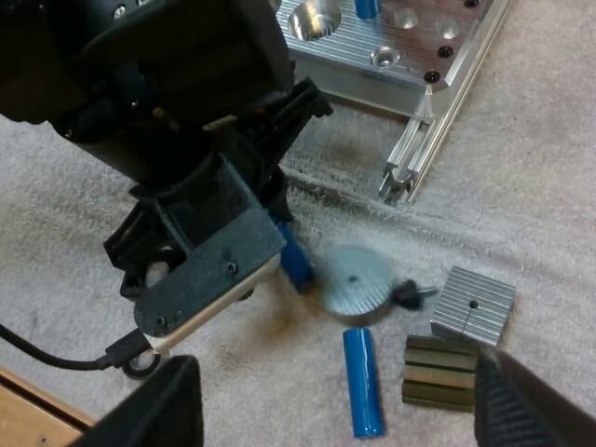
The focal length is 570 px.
Question: When pixel columns are numbered from the left, which object has the smaller column index, the blue cylinder at (367, 421) or the metal fixture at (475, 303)?
Answer: the blue cylinder

Question: If the robot grabbed the ribbed round disc when it meant to grab the metal fixture, did it err to the left or right?
Answer: left

Question: With image rows numbered from the top starting at zero, is the row number of the ribbed round disc larger than that of the blue cylinder at (367, 421)?
Answer: no

